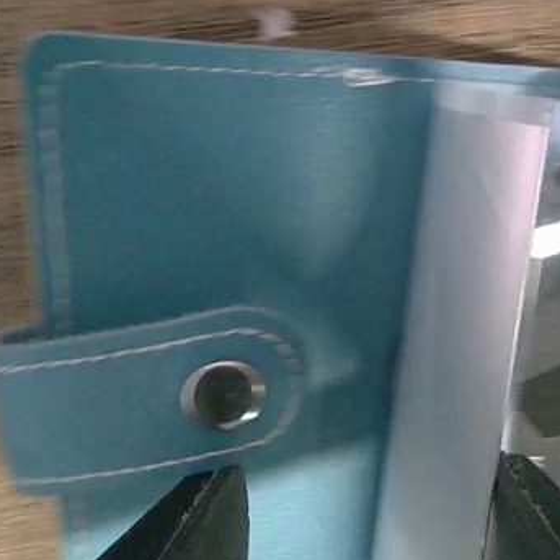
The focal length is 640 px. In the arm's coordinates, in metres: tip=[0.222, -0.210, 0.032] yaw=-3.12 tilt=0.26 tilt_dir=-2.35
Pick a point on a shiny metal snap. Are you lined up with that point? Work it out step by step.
Shiny metal snap: at (222, 394)
Going straight down, the gripper lands at: (347, 435)
Gap right in the picture ≈ -0.021 m
Gap up in the picture ≈ 0.014 m
Picture right, in the arm's axes = (cos(yaw), sin(yaw)) = (cos(-3.12), sin(-3.12)) = (-1.000, -0.022)
Picture up, in the arm's axes = (-sin(yaw), cos(yaw)) = (0.022, -1.000)
Move = gap right · picture right + gap up · picture up = -0.021 · (-1.000, -0.022) + 0.014 · (0.022, -1.000) = (0.021, -0.014) m
Goal = tip + move = (0.222, -0.210) + (0.021, -0.014) = (0.243, -0.224) m
Distance to move = √(0.021² + (-0.014)²) = 0.025 m
Lined up (within 0.02 m)? 0.025 ≥ 0.02, so no
